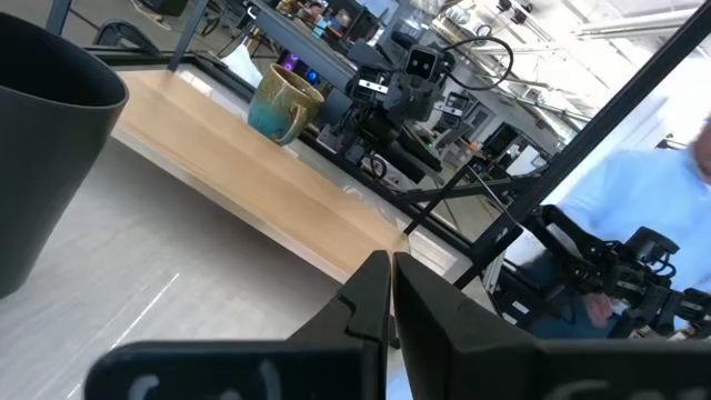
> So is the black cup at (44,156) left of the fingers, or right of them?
left
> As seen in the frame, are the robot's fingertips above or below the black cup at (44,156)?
below
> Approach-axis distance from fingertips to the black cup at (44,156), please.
about 6.1 centimetres
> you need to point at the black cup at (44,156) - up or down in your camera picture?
up
